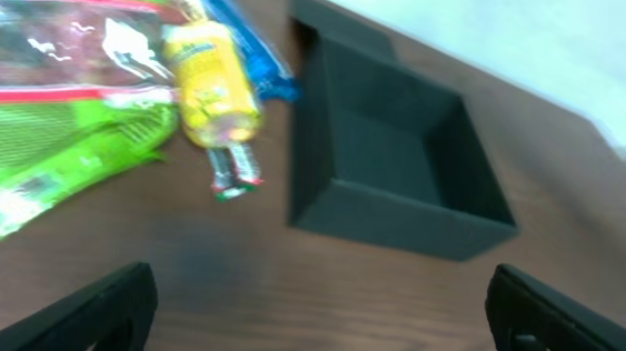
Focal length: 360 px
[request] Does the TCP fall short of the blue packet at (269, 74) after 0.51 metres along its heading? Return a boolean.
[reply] false
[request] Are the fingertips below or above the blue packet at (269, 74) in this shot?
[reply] The fingertips appear below the blue packet at (269, 74) in the shot.
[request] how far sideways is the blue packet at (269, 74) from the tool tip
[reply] Best guess: 4.8 centimetres left.
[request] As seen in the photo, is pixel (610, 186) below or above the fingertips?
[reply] Pixel (610, 186) appears above the fingertips in the photo.
